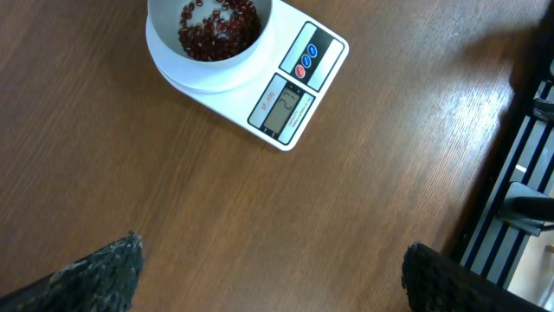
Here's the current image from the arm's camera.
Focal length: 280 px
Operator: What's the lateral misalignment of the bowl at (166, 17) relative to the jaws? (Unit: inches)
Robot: 4.6 inches to the left
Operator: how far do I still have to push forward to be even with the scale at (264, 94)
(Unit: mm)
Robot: 254 millimeters
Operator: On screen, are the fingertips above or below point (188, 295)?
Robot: above
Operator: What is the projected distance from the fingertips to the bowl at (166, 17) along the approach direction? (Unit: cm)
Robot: 25.7 centimeters
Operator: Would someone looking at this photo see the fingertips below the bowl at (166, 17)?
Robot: yes
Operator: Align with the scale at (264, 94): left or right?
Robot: left
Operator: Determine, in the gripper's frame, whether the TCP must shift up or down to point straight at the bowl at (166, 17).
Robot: up
